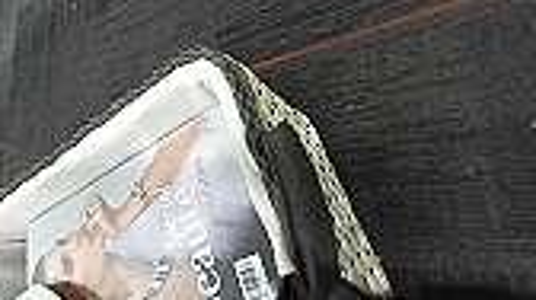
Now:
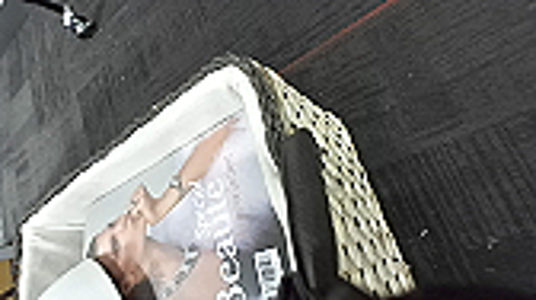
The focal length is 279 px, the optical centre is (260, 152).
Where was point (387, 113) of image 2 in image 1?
[474, 185]
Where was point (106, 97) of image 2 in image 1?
[38, 38]
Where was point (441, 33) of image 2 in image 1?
out of view
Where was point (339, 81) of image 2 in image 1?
[390, 99]
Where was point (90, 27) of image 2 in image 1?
out of view
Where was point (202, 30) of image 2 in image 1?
out of view
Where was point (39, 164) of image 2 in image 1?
out of view
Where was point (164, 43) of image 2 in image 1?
out of view
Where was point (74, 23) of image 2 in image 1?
out of view
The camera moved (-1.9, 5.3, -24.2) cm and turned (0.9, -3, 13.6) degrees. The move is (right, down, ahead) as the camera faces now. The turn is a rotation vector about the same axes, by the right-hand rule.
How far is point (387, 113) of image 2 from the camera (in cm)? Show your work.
Match in image 1: (474, 185)
Lens distortion: small
Without the rotation = (474, 185) rotated by (-0.9, 3, -13.6) degrees = (501, 136)
Shift in x = 501 − 387 = 114 px
Pixels from centre = 501 − 260 = 241 px
Depth = (focal length × move right − pixels from centre × move ahead) / shift = (279 × (-1.9) − 241 × (-24.2)) / 114 = (-530.1 − (-5832.2)) / 114 = 5302.1 / 114 = 46.5 cm
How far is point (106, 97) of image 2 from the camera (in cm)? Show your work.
Match in image 1: (38, 38)
Lens distortion: small
Without the rotation = (38, 38) rotated by (-0.9, 3, -13.6) degrees = (43, 99)
Shift in x = 43 − 106 = -63 px
Pixels from centre = 43 − 260 = -217 px
Depth = (focal length × move right − pixels from centre × move ahead) / shift = (279 × (-1.9) − (-217) × (-24.2)) / (-63) = (-530.1 − 5251.4) / (-63) = -5781.5 / (-63) = 91.8 cm
